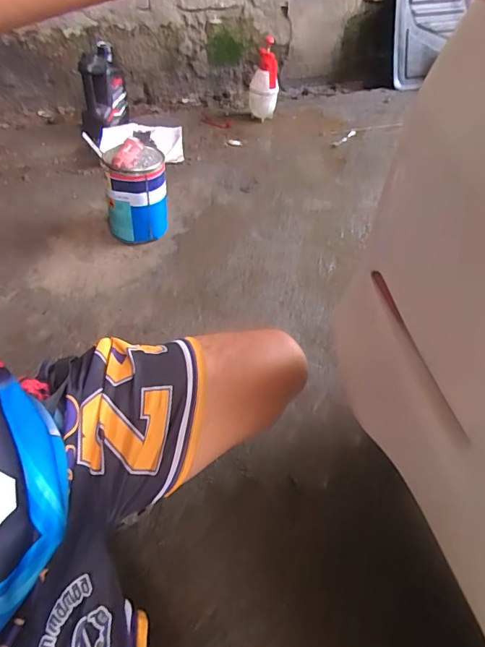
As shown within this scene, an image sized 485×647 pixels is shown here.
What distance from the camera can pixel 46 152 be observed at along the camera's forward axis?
4.841ft

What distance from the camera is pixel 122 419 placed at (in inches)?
20.16

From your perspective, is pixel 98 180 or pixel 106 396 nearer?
pixel 106 396

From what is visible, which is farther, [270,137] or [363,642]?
[270,137]

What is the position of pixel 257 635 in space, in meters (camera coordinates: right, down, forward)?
(0.021, 0.437, 0.632)

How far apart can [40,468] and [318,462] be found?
0.54m

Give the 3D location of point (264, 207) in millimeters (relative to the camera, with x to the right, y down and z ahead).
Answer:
(67, -363, 1360)

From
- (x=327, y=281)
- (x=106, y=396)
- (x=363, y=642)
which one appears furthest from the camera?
(x=327, y=281)

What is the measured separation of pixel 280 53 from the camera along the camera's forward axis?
199.1 cm

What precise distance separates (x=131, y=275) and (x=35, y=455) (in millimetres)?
767

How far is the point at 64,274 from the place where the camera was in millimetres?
1091

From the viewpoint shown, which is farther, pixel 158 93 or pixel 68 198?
pixel 158 93

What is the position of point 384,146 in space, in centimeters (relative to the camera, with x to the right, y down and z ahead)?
(51.9, -64.8, 160.4)

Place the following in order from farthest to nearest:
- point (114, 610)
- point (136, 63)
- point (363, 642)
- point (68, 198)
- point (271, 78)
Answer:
1. point (136, 63)
2. point (271, 78)
3. point (68, 198)
4. point (363, 642)
5. point (114, 610)

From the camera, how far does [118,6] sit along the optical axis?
1.55 m

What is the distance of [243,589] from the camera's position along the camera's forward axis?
663 mm

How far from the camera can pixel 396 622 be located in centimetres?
63.2

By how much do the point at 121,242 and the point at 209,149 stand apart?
619mm

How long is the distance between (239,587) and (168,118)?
1.60 metres

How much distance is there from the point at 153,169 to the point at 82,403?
746 mm

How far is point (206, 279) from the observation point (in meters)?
1.12

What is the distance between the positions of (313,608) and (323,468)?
0.705 feet

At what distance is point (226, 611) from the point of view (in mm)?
645
